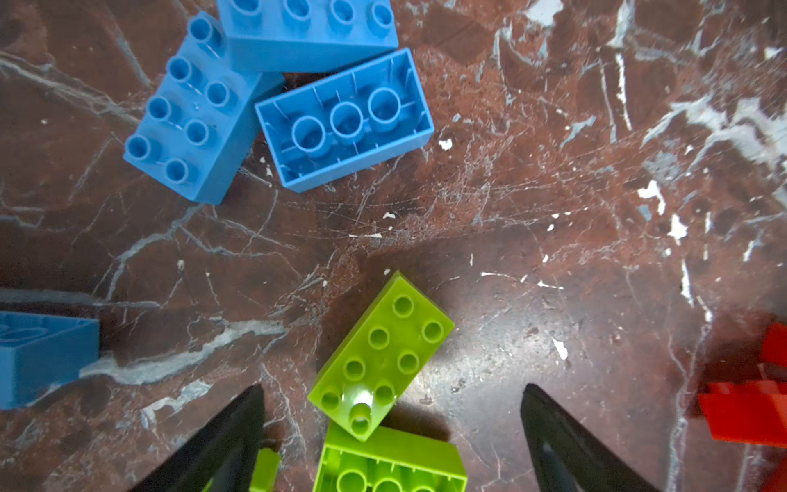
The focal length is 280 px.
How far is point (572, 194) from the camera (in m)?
0.14
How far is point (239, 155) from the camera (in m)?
0.12
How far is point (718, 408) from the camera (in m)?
0.14
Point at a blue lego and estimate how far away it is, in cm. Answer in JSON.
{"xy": [189, 144], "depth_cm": 11.1}
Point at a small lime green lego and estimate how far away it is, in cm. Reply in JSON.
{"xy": [397, 335], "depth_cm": 12.0}
